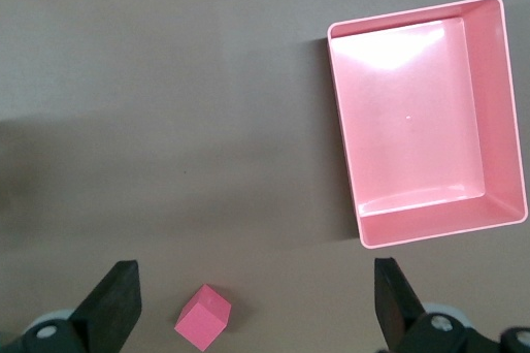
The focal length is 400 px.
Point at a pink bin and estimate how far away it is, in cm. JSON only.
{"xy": [422, 75], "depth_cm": 64.1}
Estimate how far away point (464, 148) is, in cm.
65.4
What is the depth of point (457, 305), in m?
0.681
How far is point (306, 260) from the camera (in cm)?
67.4
